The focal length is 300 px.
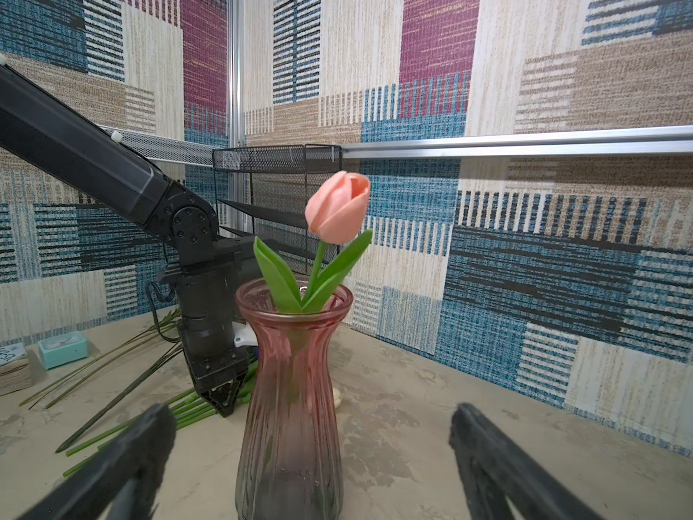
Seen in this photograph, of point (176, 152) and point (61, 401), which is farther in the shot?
point (176, 152)

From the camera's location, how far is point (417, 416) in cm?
45.7

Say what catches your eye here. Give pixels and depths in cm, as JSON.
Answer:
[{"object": "vase", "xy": [292, 406], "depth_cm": 23.9}]

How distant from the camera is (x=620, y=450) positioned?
44.6 centimetres

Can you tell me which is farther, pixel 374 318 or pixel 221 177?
pixel 221 177

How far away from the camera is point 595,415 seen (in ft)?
1.730

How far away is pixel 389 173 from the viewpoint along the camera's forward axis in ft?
2.146

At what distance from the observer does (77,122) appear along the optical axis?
237mm

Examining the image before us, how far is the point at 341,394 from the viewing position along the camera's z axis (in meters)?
0.481

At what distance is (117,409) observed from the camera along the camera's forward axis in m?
0.388

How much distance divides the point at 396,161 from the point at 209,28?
0.634 meters

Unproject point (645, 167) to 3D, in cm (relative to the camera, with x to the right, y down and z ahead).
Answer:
(40.7, -12.1, 46.0)

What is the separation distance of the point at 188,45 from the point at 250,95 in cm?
18.6

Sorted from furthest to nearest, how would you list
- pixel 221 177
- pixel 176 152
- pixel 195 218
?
pixel 221 177, pixel 176 152, pixel 195 218

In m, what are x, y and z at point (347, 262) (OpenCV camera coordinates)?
(-0.001, 0.001, 0.214)

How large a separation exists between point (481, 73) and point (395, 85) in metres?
0.156

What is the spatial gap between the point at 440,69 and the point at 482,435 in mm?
620

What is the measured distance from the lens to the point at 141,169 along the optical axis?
267mm
